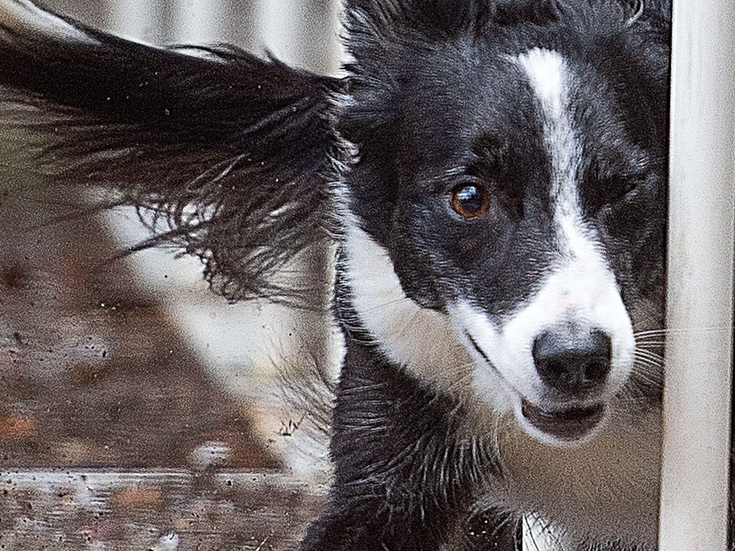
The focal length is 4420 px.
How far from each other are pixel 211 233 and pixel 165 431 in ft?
10.8

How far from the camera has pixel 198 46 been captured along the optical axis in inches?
248

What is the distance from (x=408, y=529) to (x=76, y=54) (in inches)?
38.7

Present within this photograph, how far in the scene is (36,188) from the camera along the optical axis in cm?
720

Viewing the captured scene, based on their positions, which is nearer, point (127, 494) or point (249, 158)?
point (249, 158)

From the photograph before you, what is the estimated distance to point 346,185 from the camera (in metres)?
5.93

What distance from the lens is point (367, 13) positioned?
5779 millimetres

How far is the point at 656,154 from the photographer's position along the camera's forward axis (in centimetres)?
537

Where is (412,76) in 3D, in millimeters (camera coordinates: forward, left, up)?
(5698, -58, 256)

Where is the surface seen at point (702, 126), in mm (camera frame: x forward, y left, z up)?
(4935, -374, 166)

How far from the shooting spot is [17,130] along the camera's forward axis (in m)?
6.61

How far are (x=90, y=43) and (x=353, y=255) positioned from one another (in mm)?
650

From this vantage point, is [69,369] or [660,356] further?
[69,369]

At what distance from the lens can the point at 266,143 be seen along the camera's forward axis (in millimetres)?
6320

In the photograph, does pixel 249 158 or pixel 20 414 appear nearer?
pixel 249 158

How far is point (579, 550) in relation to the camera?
20.5ft

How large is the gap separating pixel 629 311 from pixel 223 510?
316 centimetres

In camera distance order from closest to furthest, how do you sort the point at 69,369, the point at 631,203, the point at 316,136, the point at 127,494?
the point at 631,203 < the point at 316,136 < the point at 127,494 < the point at 69,369

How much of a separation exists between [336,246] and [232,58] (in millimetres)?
361

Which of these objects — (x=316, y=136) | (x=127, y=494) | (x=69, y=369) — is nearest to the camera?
(x=316, y=136)

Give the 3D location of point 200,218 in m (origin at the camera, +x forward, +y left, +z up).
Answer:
(6.55, 0.25, 0.08)

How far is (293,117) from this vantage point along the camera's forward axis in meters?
6.27

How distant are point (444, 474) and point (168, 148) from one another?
912mm
